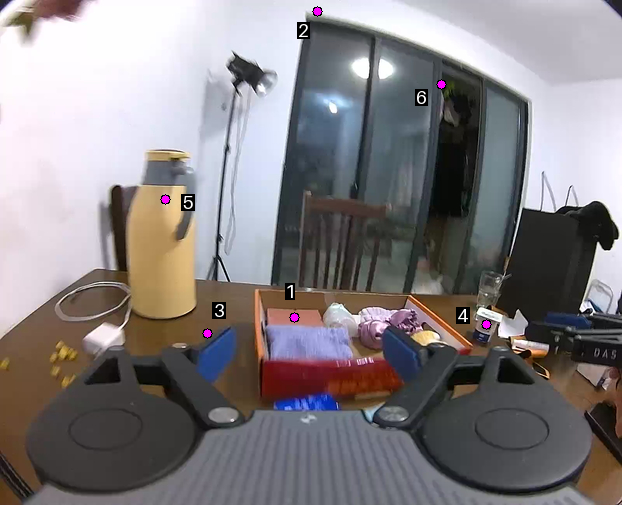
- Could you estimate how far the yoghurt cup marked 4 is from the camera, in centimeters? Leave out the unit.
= 54.9
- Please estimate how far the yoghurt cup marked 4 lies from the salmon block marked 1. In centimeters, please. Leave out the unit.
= 42.4
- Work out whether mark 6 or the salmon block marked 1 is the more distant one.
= mark 6
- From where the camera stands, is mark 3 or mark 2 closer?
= mark 3
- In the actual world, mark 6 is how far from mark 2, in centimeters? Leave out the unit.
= 118.8
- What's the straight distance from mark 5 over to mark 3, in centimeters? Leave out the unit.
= 24.5
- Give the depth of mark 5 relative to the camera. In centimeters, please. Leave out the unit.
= 44.9
